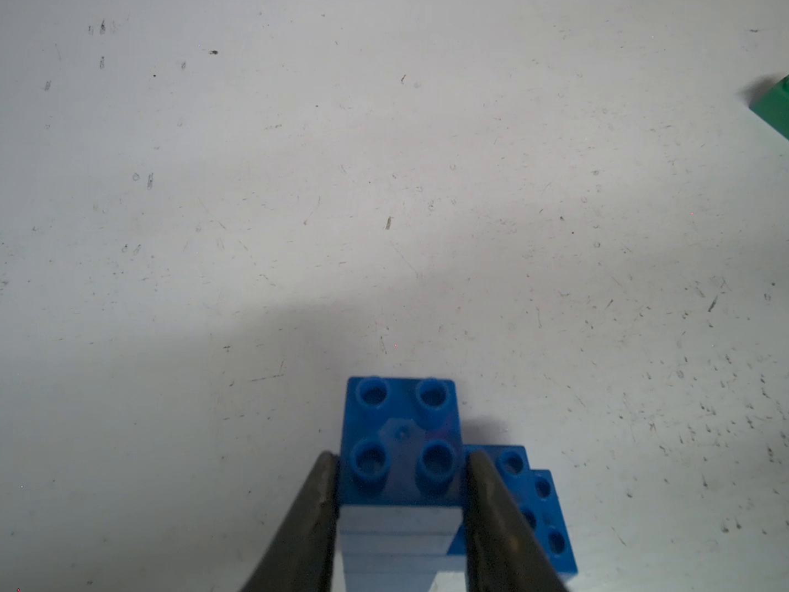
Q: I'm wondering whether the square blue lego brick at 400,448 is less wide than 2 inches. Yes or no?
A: Yes
